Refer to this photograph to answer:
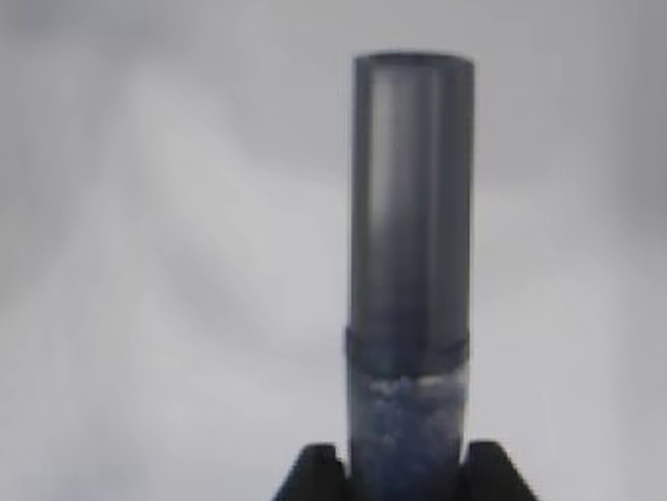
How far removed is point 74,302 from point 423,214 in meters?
0.153

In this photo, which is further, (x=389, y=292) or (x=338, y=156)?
(x=338, y=156)

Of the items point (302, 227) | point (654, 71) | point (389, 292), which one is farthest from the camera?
point (302, 227)

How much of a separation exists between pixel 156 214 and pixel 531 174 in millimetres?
84

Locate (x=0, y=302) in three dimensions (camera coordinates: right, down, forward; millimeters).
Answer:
(-78, 12, 236)

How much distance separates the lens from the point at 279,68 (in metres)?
0.207

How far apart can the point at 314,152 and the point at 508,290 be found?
0.051 meters

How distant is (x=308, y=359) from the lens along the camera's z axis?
0.720 feet

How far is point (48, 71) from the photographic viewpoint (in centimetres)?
22.0

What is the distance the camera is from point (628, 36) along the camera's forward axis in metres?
0.187

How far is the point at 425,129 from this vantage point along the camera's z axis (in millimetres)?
94

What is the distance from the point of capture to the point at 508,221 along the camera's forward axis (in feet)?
0.661

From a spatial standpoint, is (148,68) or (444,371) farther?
(148,68)

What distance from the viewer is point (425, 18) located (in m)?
0.197

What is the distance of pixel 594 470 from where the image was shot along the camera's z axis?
8.18 inches

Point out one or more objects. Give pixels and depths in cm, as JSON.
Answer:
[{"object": "colored glue", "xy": [411, 210], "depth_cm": 9.5}]

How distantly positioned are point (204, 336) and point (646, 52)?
4.51 inches

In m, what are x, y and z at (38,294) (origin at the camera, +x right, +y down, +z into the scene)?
(-0.069, 0.010, 0.233)
